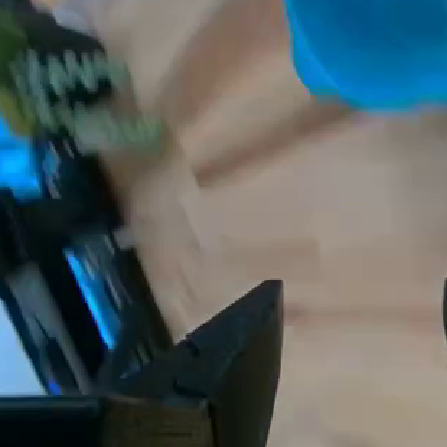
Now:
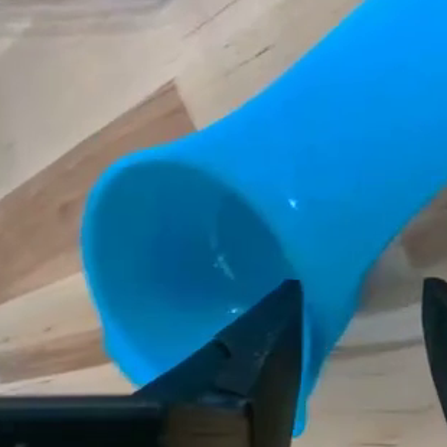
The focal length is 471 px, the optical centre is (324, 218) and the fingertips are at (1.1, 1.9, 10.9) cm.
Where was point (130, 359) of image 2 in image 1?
[326, 81]
